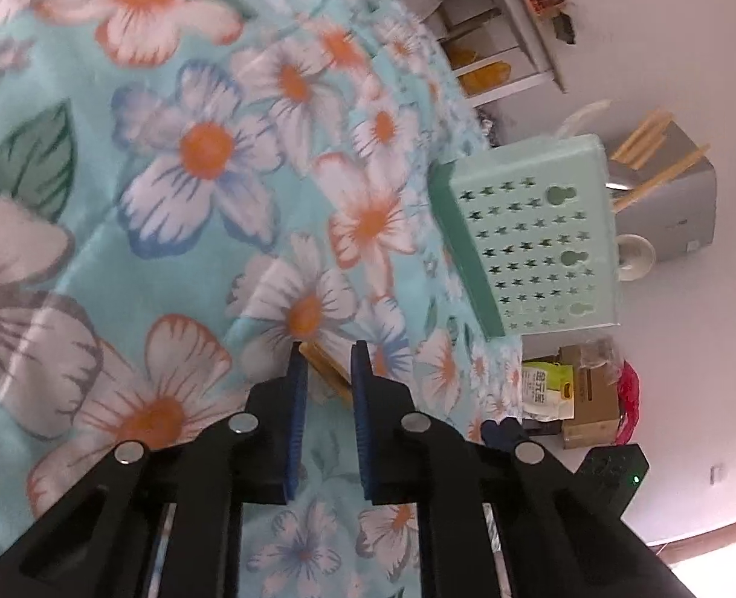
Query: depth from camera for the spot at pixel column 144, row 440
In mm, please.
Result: 75 mm.
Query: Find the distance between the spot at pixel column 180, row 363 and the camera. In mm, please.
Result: 88 mm.
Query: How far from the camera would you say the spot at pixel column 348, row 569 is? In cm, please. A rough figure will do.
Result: 13 cm.
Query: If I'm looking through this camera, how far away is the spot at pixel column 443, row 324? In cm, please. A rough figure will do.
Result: 25 cm.
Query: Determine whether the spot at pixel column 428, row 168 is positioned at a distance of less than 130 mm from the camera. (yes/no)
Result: No.
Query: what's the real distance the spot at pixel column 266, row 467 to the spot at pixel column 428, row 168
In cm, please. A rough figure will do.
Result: 26 cm.
